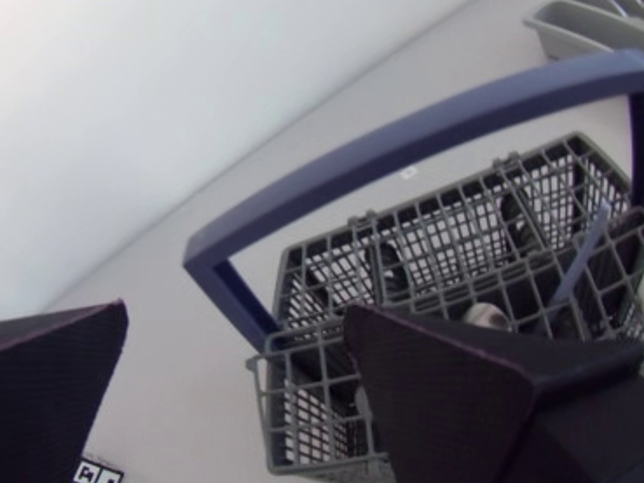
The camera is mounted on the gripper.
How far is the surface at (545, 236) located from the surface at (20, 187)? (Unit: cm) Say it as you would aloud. seventy centimetres
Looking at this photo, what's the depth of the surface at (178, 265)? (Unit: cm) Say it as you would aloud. fifty-two centimetres
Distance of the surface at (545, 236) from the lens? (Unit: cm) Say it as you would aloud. eighteen centimetres
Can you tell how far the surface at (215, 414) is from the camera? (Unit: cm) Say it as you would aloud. thirty-four centimetres
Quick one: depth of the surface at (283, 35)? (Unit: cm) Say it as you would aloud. fifty-six centimetres
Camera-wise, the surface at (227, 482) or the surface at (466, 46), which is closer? the surface at (227, 482)
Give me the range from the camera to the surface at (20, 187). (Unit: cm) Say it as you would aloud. fifty-one centimetres
